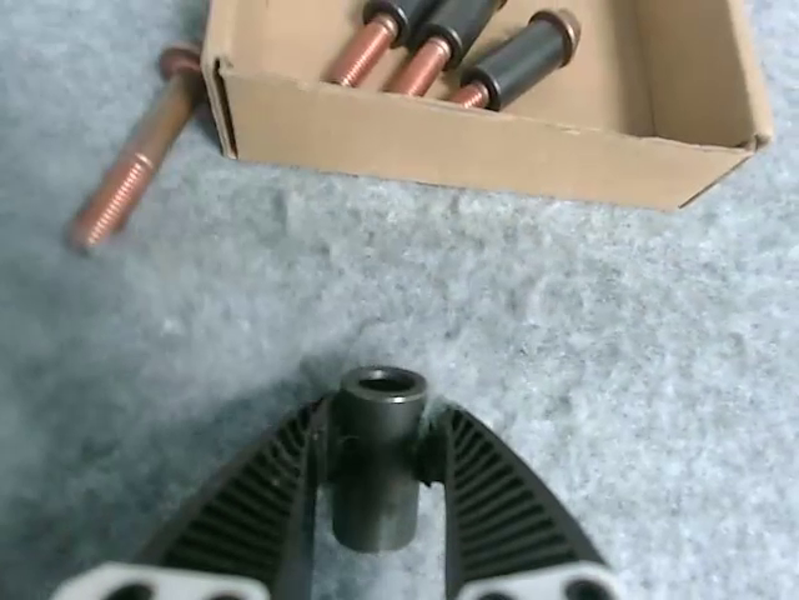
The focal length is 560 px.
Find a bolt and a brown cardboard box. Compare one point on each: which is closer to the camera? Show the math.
Bolt: at (112, 203), depth ≈ 15.3 cm
Brown cardboard box: at (656, 111), depth ≈ 20.8 cm
Compare the depths: 15.3 < 20.8
Answer: bolt
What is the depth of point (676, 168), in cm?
17.0
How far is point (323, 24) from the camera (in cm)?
19.5
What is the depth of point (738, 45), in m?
0.174
